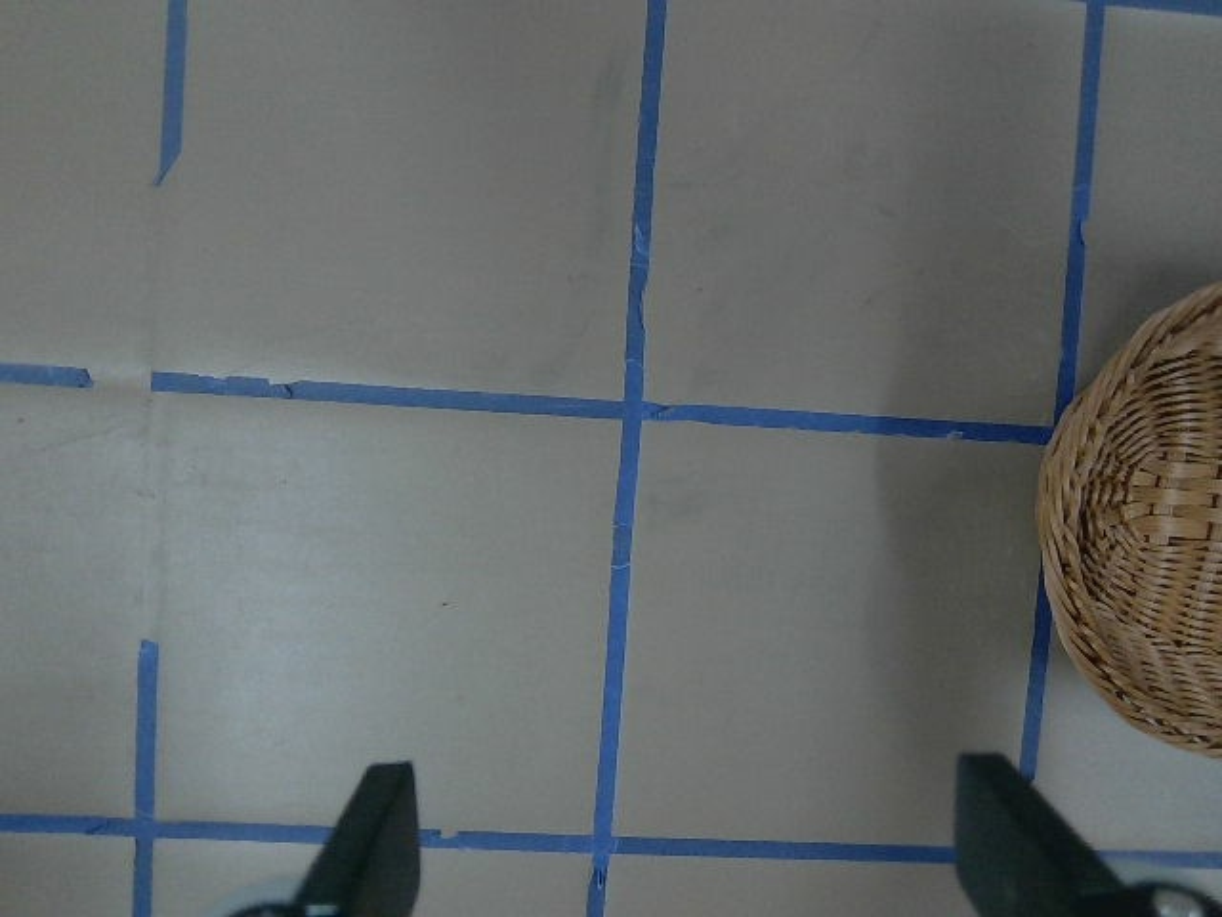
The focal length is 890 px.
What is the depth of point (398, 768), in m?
0.143
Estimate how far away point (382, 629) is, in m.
0.474
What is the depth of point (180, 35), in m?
0.449
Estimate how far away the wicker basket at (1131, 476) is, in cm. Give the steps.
Physical size ≈ 18.5 cm
Opposite edges: (1130, 341), (1130, 723)
Apparent size = 723 − 341 = 382 px
Depth = focal length × physical size / apparent size = 890 × 18.5 / 382 = 43.1 cm
